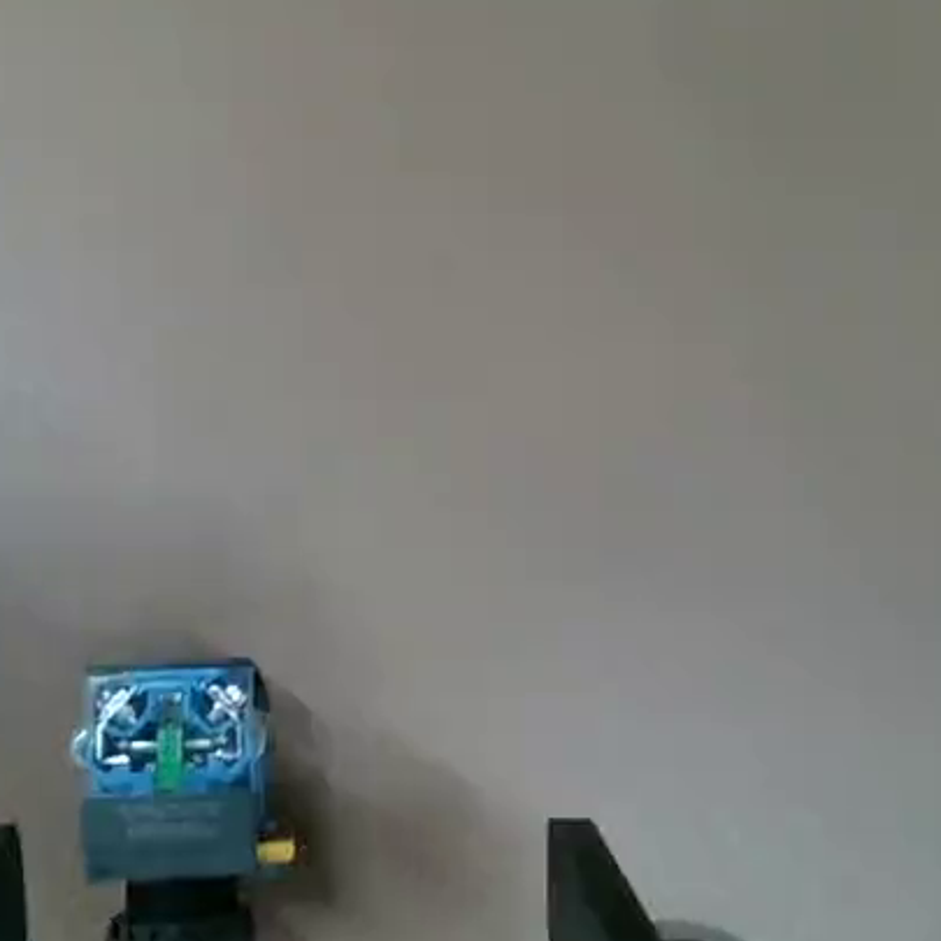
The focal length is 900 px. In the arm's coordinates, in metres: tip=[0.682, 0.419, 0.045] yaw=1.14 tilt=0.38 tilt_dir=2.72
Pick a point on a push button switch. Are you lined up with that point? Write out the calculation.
Push button switch: at (170, 849)
Going straight down, the gripper lands at: (293, 830)
Error right in the picture ~ -0.019 m
Error up in the picture ~ -0.002 m
Picture right, in the arm's axes = (cos(yaw), sin(yaw)) = (cos(1.14), sin(1.14)) = (0.418, 0.909)
Picture up, in the arm's axes = (-sin(yaw), cos(yaw)) = (-0.909, 0.418)
Move = error right * picture right + error up * picture up = -0.019 * (0.418, 0.909) + (-0.002) * (-0.909, 0.418) = (-0.006, -0.018) m
New position = tip + move = (0.682, 0.419) + (-0.006, -0.018) = (0.676, 0.401) m
Length of the move = sqrt((-0.006)**2 + (-0.018)**2) = 0.019 m
Lined up (within 0.02 m)? 0.019 < 0.02, so yes
